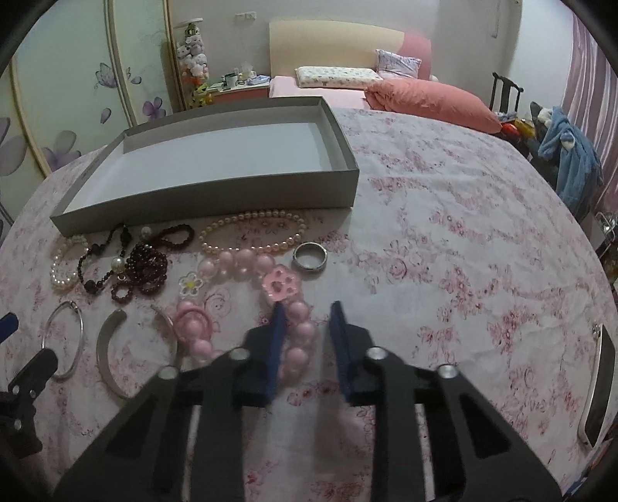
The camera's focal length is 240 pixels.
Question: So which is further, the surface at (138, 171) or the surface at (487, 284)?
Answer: The surface at (138, 171)

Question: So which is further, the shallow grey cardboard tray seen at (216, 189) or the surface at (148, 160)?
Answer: The surface at (148, 160)

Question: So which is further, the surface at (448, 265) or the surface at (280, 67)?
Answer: The surface at (280, 67)

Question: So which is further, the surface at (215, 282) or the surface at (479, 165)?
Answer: The surface at (479, 165)

